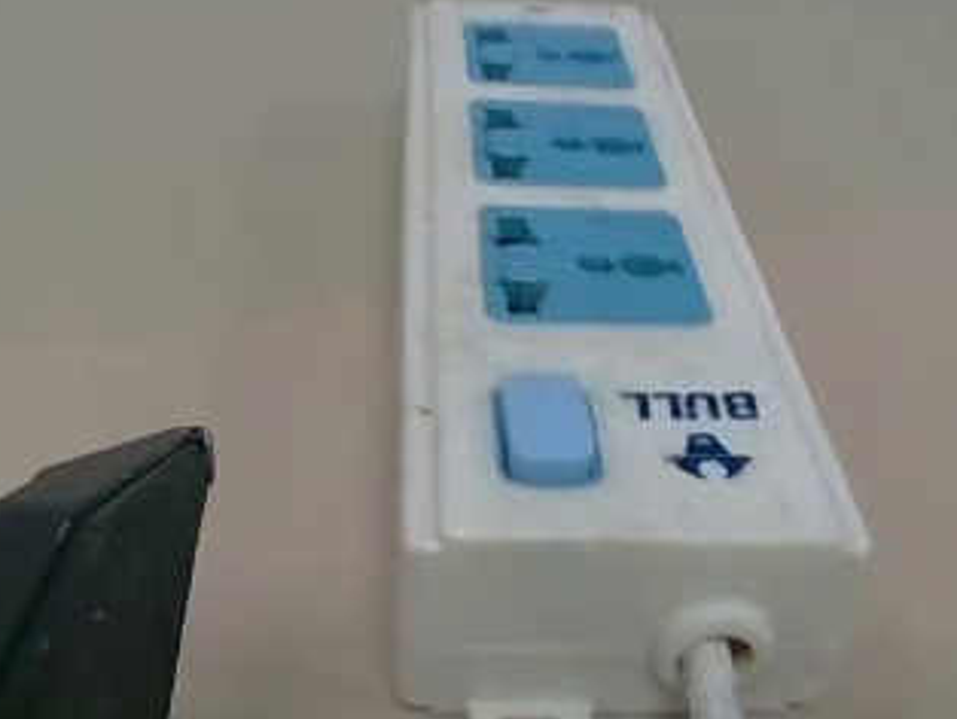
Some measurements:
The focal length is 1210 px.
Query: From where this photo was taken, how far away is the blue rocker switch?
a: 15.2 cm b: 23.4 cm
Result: a
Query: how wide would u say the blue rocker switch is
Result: 1.2 cm.
